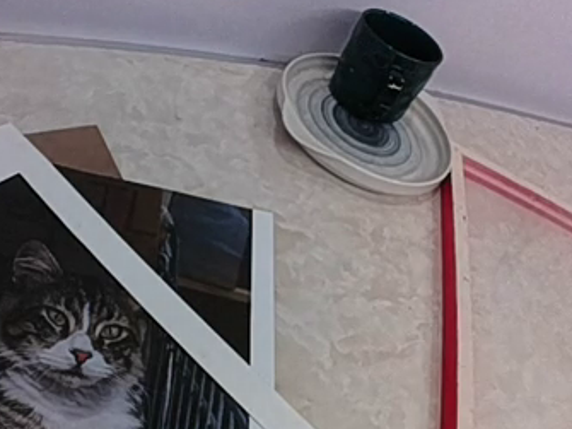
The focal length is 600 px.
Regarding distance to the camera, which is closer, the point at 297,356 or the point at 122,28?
the point at 297,356

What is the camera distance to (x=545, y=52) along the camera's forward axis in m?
0.748

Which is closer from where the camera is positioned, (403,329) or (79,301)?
(79,301)

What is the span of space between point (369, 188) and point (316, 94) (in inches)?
4.65

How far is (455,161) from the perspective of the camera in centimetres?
59.3

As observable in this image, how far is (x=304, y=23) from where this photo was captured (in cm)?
62.2

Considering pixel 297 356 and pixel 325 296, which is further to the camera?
pixel 325 296

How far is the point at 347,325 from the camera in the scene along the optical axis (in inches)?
16.85

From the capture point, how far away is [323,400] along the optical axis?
37.9cm

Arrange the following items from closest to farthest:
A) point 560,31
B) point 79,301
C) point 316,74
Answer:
1. point 79,301
2. point 316,74
3. point 560,31

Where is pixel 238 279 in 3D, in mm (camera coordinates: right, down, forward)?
(-33, 44, 411)

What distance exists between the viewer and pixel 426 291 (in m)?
0.484

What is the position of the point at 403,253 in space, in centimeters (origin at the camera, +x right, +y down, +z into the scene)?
(10.0, 3.2, 50.4)

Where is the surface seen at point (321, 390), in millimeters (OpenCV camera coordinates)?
(24, 115, 383)

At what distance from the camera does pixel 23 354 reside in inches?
12.42

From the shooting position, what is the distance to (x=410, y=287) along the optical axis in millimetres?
480

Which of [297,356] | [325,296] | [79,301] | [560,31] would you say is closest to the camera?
[79,301]

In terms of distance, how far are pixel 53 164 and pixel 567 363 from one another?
465 mm

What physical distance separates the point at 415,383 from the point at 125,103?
324mm

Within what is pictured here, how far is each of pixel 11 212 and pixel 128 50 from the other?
24.8 cm

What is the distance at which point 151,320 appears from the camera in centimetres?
36.3

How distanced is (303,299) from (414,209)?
0.564 ft

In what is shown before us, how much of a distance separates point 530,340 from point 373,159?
8.57 inches
